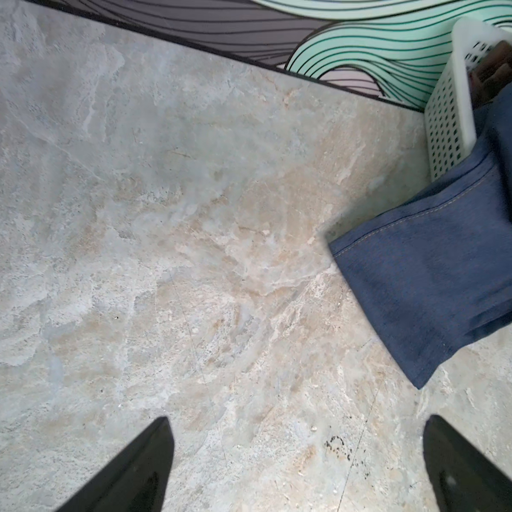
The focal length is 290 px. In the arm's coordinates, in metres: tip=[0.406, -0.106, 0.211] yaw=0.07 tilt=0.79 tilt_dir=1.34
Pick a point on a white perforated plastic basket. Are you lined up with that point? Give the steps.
White perforated plastic basket: at (447, 123)
Where the gripper would land if lowered vertically: (240, 375)
Gap right in the image ≈ 0.230 m
Gap up in the image ≈ 0.272 m
Image right, in the arm's axes = (cos(yaw), sin(yaw)) = (cos(0.07), sin(0.07)) = (0.998, 0.070)
Image up, in the arm's axes = (-sin(yaw), cos(yaw)) = (-0.070, 0.998)
Move = gap right * image right + gap up * image up = 0.230 * (0.998, 0.070) + 0.272 * (-0.070, 0.998) = (0.211, 0.288) m
Target = tip + move = (0.406, -0.106) + (0.211, 0.288) = (0.617, 0.182) m
Distance to move = sqrt(0.211^2 + 0.288^2) = 0.357 m
Lined up (within 0.02 m)? 0.357 >= 0.02, so no
